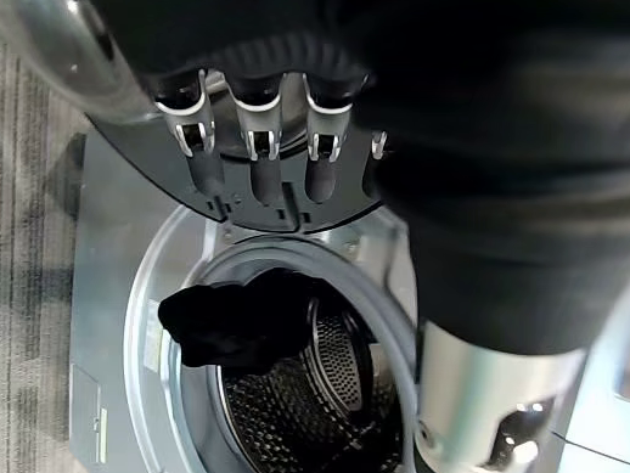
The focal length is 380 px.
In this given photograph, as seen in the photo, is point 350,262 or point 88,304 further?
point 88,304

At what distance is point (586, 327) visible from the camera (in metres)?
0.07

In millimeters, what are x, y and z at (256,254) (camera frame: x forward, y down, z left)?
(407, 20, 63)

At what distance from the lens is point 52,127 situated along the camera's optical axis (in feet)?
1.84

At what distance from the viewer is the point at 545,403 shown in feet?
0.26

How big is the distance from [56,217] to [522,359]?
2.180ft

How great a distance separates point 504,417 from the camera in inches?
3.14

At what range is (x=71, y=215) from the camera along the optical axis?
1.945 ft

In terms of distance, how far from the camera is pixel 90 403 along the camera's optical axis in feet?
1.79

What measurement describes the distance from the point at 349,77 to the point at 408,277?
0.794 feet

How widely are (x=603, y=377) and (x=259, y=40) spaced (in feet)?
0.93

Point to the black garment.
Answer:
(236, 319)

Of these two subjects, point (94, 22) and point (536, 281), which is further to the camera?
point (94, 22)

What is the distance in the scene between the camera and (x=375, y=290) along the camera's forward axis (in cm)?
32.5

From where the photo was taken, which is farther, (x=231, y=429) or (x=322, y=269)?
(x=231, y=429)

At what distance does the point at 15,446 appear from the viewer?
22.18 inches

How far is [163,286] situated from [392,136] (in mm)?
463

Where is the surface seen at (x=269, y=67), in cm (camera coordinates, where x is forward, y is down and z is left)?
(8.4, -3.5, 0.9)
